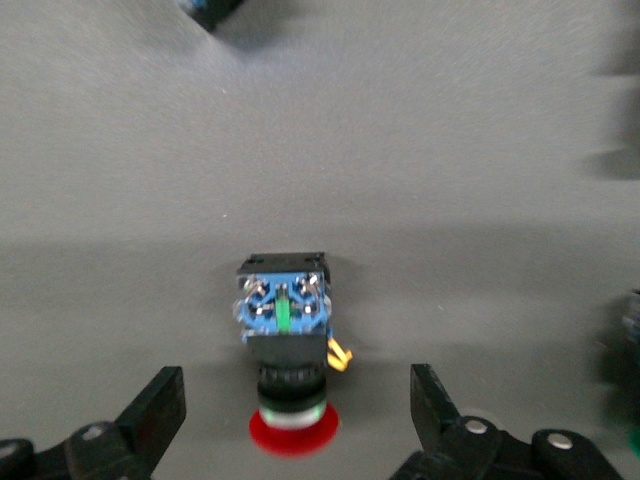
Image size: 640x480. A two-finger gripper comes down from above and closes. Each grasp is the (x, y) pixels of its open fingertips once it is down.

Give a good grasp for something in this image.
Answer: [[235, 343], [372, 338]]

